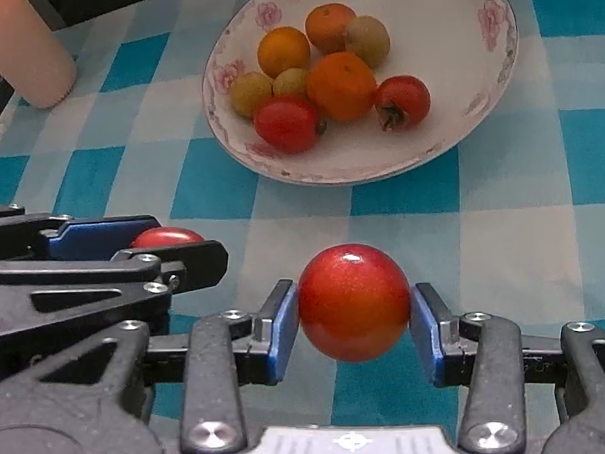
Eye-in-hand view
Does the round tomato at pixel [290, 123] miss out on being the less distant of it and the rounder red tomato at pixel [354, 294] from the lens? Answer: yes
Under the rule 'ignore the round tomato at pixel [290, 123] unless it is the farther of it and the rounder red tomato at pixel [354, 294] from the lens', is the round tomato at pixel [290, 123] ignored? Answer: no
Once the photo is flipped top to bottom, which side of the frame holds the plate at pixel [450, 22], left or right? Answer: right
